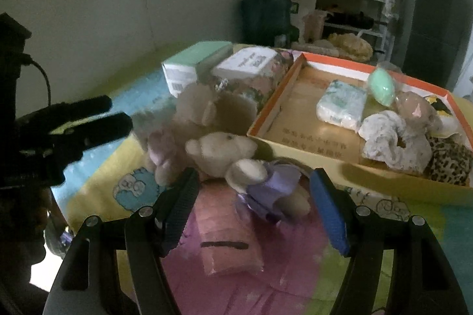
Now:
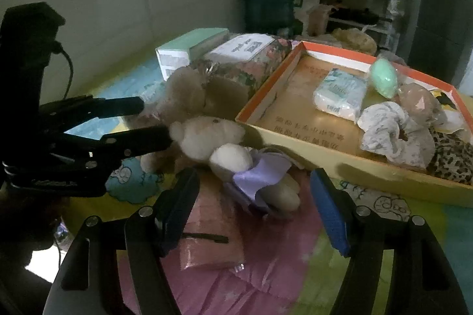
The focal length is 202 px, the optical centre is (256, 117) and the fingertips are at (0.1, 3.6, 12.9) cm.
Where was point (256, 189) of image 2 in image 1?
[273, 199]
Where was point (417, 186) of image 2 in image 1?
[416, 188]
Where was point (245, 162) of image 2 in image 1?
[260, 175]
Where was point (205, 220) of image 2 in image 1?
[224, 229]
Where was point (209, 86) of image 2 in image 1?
[220, 102]
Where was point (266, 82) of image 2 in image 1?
[272, 96]
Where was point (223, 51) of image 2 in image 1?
[230, 66]
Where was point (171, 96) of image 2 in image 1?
[184, 113]
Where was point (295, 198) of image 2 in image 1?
[305, 205]
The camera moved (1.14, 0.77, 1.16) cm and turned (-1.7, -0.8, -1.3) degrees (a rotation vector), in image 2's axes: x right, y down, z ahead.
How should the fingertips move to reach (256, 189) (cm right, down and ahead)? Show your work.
Same point in image 1: (273, 199)
Lens distortion: small
With the camera's turn undone = (273, 199) rotated by (1.7, 0.8, 1.3) degrees = (274, 193)
Disparity in x = 274 - 256 = 18 px
Pixels from centre = 274 - 256 = 18 px
Depth = (focal length * move right - pixels from centre * move ahead) / disparity = (202 * 1.14 - 18 * 1.16) / 18 = (230.28 - 20.88) / 18 = 209.4 / 18 = 11.6 cm
Right of the camera: about 0.0 cm
Down from the camera: about 4.3 cm
Offset = (right, down, depth) - fingertips = (0.0, 4.3, 11.6) - (0.1, 3.6, 12.9) = (-0.1, 0.7, -1.3) cm
Is that point where the fingertips would close? yes
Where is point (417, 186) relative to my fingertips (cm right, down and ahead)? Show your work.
Same point in image 1: (416, 188)
Lens distortion: too large to triangulate
Depth by eye: about 11.7 cm
Right of the camera: about 12.9 cm
Down from the camera: about 5.6 cm
Offset = (right, down, depth) - fingertips = (12.9, 5.6, 11.7) - (0.1, 3.6, 12.9) = (12.8, 2.0, -1.2) cm
Is that point where the fingertips would close? no
